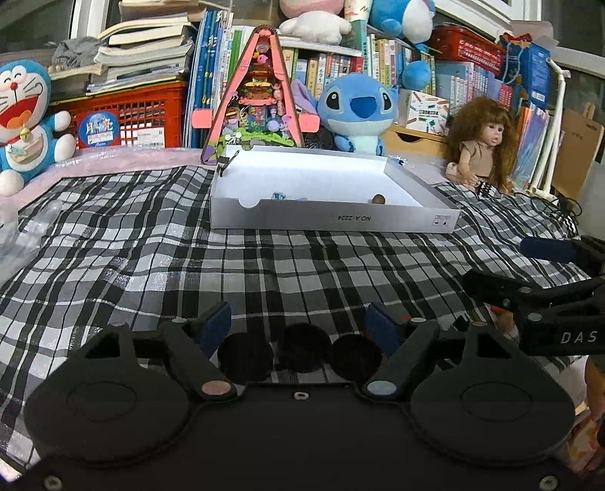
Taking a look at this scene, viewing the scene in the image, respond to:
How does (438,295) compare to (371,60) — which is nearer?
(438,295)

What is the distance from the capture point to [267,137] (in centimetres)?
45.9

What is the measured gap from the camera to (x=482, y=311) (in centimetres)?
21.3

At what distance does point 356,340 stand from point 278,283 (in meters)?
0.08

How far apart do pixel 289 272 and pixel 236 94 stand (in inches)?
12.72

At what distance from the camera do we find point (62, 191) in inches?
12.35

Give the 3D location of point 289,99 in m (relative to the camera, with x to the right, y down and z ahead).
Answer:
(-0.017, -0.227, 0.424)

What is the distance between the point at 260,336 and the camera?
0.17 metres

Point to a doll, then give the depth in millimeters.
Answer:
(484,147), 533 millimeters

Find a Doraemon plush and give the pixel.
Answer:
(23,117)

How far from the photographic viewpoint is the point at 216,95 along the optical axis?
488 millimetres

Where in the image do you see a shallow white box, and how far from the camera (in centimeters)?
(333, 219), 29.0 centimeters

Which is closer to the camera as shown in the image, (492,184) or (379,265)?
(379,265)

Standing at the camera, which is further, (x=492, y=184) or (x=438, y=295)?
(x=492, y=184)

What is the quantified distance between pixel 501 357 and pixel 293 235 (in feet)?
0.76

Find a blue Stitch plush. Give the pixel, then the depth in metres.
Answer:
(356, 110), 0.446 metres

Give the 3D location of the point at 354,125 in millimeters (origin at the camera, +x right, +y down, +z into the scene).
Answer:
(95, -199, 466)

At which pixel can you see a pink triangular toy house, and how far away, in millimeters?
(261, 94), 429 millimeters

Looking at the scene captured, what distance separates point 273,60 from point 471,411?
1.549ft

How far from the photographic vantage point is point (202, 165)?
0.44 meters

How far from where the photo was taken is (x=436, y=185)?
0.47 m

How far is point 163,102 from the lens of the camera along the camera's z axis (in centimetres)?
45.5
